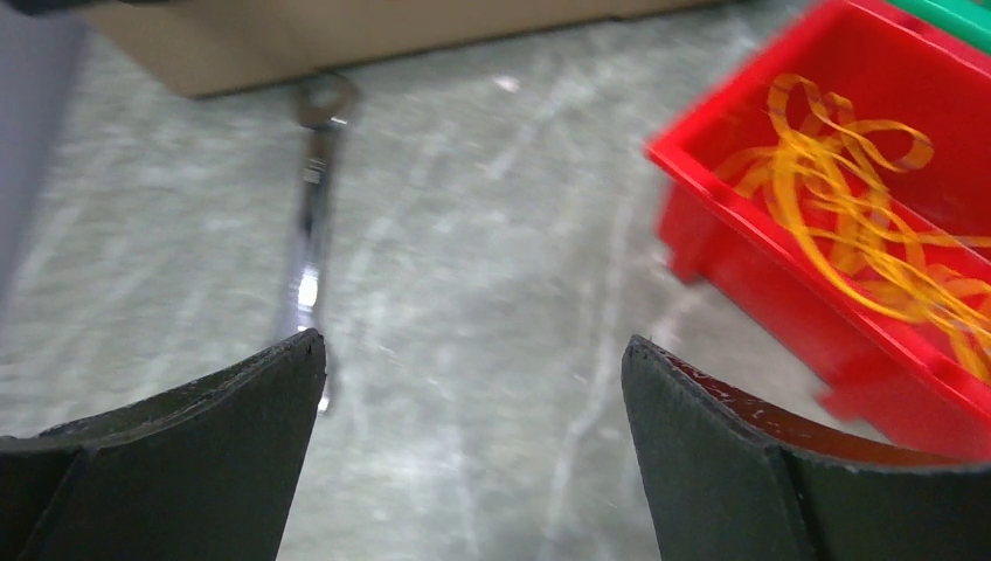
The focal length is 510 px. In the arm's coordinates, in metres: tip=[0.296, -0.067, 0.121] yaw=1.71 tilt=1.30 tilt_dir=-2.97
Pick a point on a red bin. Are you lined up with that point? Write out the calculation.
Red bin: at (875, 57)
Going straight down, the gripper lands at: (510, 407)
Gap right in the picture ~ 0.165 m
Gap up in the picture ~ 0.132 m
Picture right, in the arm's axes = (cos(yaw), sin(yaw)) = (cos(1.71), sin(1.71)) = (-0.139, 0.990)
Picture up, in the arm's axes = (-sin(yaw), cos(yaw)) = (-0.990, -0.139)
Move = gap right * picture right + gap up * picture up = 0.165 * (-0.139, 0.990) + 0.132 * (-0.990, -0.139) = (-0.154, 0.145) m
New position = tip + move = (0.296, -0.067) + (-0.154, 0.145) = (0.142, 0.078) m
Distance to move = sqrt((-0.154)**2 + 0.145**2) = 0.212 m
Lined up (within 0.02 m)? 0.212 >= 0.02, so no
